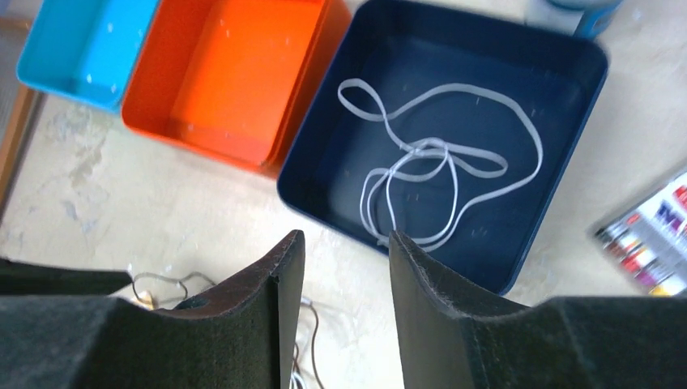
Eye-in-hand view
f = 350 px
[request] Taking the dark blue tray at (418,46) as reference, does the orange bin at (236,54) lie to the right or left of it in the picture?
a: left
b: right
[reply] a: left
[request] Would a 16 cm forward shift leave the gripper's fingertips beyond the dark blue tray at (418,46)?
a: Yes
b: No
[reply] b: No
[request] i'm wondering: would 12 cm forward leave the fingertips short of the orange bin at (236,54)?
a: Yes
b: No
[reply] a: Yes
